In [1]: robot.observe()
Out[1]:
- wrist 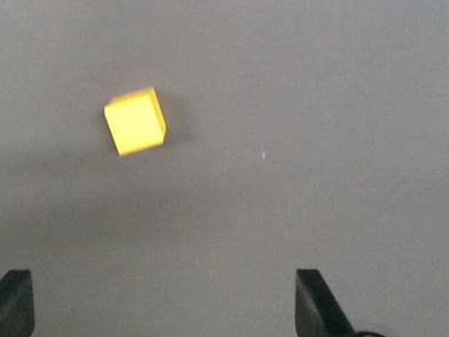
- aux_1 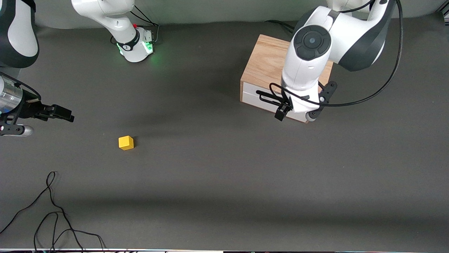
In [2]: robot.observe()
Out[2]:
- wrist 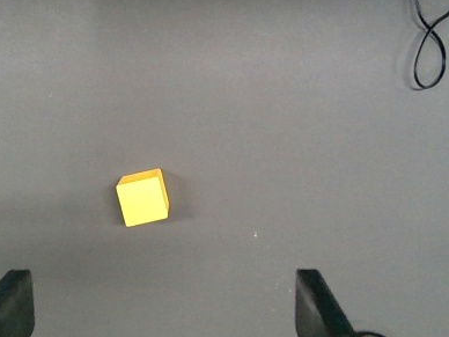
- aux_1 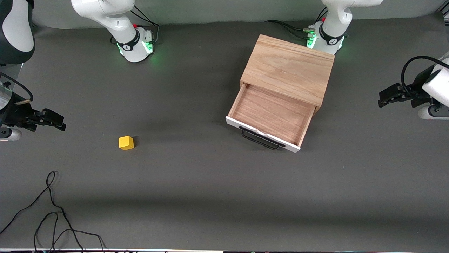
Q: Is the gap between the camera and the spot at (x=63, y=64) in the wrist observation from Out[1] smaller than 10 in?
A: no
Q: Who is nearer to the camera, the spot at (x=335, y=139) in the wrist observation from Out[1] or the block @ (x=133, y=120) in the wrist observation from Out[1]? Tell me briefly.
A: The block @ (x=133, y=120) in the wrist observation from Out[1], by the look of it.
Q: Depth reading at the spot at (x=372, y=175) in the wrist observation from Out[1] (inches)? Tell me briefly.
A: About 21.5 in from the camera.
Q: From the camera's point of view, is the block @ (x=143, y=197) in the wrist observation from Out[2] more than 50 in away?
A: no
